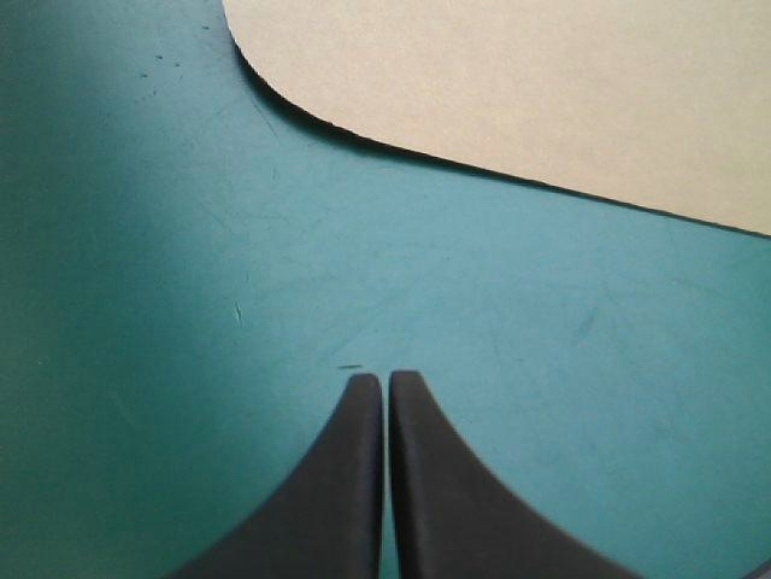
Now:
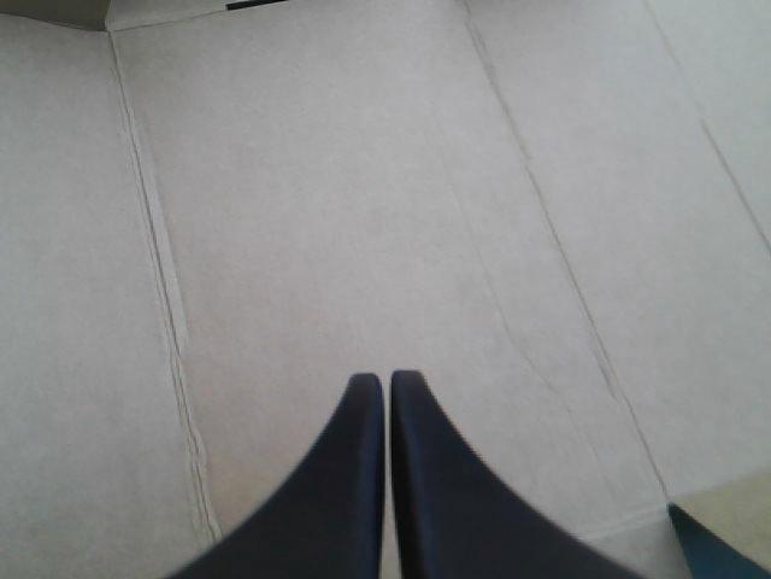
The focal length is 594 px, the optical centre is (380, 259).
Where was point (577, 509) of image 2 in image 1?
[553, 320]
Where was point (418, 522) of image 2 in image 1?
on the gripper
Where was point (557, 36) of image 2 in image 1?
out of view
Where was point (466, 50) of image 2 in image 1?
out of view
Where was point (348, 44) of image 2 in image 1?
out of view
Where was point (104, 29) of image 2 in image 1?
out of view
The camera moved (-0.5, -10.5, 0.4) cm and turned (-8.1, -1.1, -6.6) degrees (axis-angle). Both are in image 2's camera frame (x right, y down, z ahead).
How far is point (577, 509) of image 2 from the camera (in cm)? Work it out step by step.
Match in image 1: (553, 320)
Lens distortion: small
Without the rotation = (553, 320) rotated by (8.1, 1.1, 6.6) degrees = (561, 256)
Shift in y = 256 - 509 = -253 px
Pixels from centre = 256 - 259 = -3 px
Depth = (focal length × move down - pixels from centre × move ahead) / shift = (594 × (-10.5) - (-3) × 0.4) / (-253) = (-6237 - (-1.2)) / (-253) = -6235.8 / (-253) = 24.6 cm
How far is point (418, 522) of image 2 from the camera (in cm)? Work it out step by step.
Match in image 1: it moves with the camera, so can't triangulate
Depth ≈ 6.8 cm
